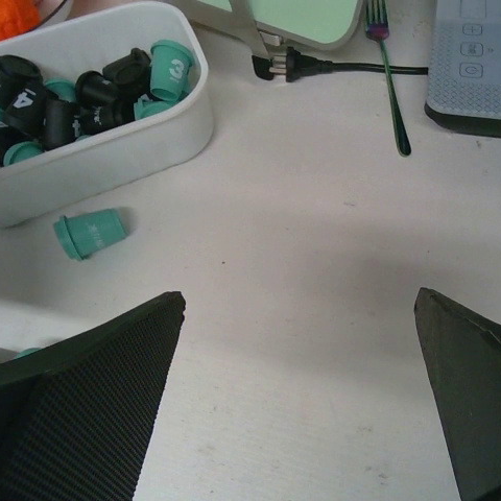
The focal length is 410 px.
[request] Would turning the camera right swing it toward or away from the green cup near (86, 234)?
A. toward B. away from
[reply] B
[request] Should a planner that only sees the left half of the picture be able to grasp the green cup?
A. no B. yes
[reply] B
